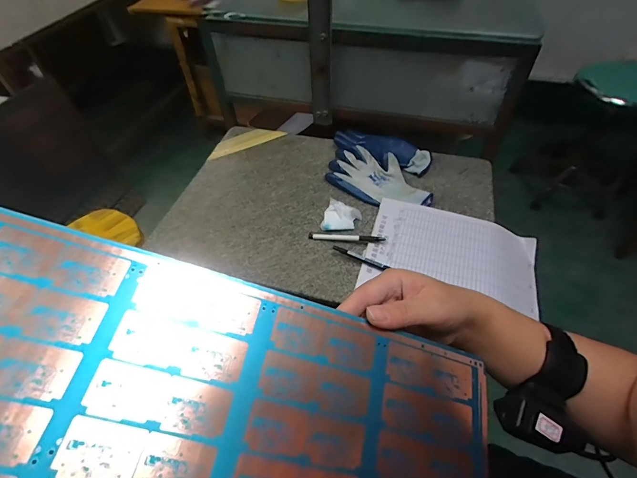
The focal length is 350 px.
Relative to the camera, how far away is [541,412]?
295 mm

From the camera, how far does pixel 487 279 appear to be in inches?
22.07

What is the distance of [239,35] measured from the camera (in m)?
0.72

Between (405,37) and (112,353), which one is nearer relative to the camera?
(112,353)

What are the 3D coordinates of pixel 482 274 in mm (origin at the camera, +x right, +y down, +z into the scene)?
(263, 57, 565)

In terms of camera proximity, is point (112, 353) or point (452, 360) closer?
point (112, 353)

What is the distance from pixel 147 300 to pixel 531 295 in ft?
1.87

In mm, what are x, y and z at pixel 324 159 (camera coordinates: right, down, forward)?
(13, -174, 770)

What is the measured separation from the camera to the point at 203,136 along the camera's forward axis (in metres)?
1.65

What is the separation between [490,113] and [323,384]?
65.7cm

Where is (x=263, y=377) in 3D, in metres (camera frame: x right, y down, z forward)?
(-0.034, 0.086, 0.220)

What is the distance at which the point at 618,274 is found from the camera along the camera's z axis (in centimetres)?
114.2

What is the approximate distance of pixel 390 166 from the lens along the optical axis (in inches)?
27.87

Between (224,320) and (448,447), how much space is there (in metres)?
0.18

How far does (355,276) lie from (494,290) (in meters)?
0.22

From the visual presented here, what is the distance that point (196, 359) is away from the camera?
0.696ft

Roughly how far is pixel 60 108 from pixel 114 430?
1.28 metres

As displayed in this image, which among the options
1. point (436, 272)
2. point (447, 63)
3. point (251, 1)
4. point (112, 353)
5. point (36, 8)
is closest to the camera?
point (112, 353)

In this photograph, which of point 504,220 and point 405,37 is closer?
point 405,37

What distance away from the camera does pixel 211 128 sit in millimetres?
1583

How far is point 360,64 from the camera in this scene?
0.72m

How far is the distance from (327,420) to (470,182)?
0.62 metres

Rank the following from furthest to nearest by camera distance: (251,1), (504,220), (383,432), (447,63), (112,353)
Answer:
1. (504,220)
2. (251,1)
3. (447,63)
4. (383,432)
5. (112,353)
